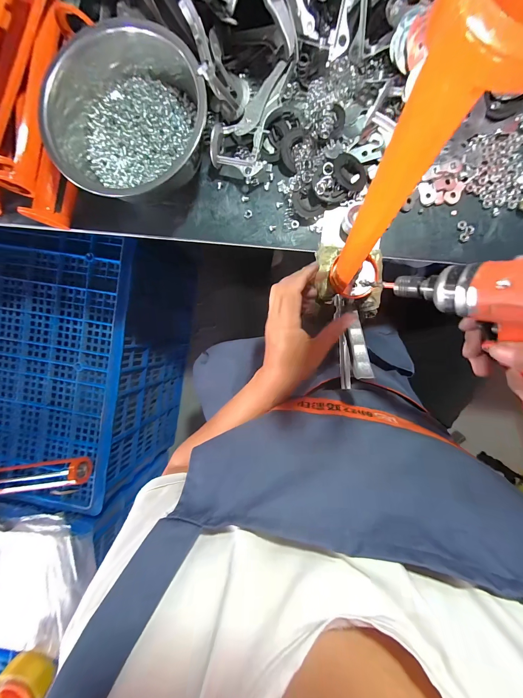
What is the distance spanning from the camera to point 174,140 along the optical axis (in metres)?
0.339

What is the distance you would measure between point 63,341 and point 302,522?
0.635m

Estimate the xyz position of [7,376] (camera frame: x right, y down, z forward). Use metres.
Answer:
(-0.597, 0.063, 0.614)

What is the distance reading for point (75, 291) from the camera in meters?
0.575

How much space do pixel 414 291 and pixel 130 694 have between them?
0.320 m

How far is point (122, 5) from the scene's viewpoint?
13.00 inches

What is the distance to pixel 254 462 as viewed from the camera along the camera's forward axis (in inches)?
9.62

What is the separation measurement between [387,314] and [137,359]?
60.2 centimetres

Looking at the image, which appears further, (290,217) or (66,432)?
(66,432)

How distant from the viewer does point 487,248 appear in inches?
13.30

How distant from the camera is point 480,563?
16.6 centimetres

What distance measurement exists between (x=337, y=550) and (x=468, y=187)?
0.424m

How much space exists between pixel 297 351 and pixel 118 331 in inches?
17.88

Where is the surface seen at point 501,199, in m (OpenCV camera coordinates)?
(0.299, -0.186, 0.325)

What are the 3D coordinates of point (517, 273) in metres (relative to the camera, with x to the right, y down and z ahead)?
(0.166, -0.049, 0.169)

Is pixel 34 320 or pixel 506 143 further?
pixel 34 320

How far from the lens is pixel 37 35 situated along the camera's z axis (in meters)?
0.323

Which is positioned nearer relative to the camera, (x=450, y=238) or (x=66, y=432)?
(x=450, y=238)

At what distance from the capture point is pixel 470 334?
0.740ft

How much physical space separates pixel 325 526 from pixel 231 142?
45.0cm

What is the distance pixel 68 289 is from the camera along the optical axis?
57.4cm

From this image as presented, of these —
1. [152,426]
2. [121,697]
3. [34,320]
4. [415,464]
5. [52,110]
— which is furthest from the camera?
[152,426]

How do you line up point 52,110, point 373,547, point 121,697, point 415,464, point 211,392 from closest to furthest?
point 121,697 < point 373,547 < point 415,464 < point 52,110 < point 211,392
